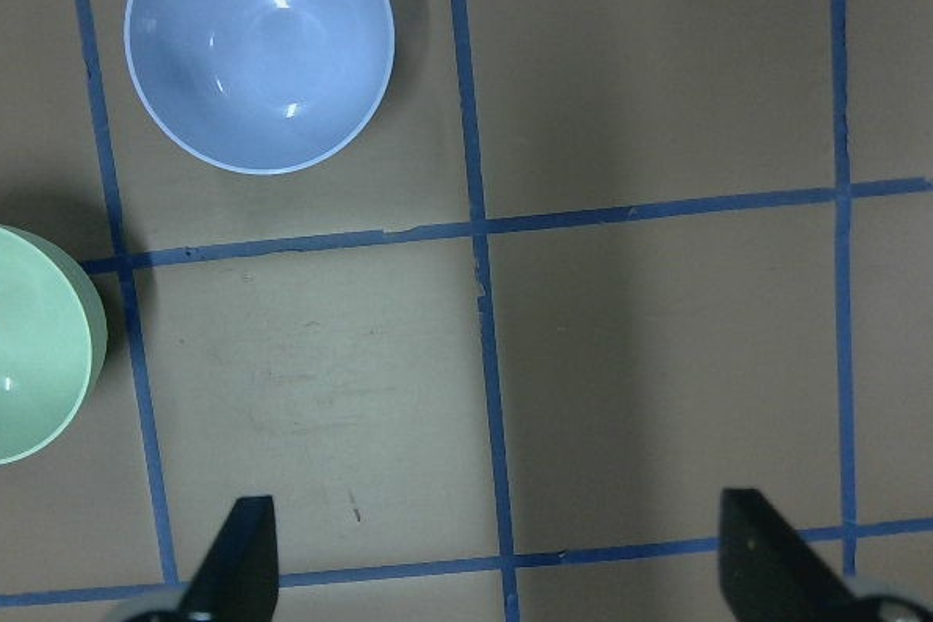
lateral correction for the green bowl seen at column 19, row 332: Left.
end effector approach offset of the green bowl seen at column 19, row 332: 0.327 metres.
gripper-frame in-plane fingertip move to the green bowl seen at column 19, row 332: Left: 0.297 metres, down: 0.037 metres.
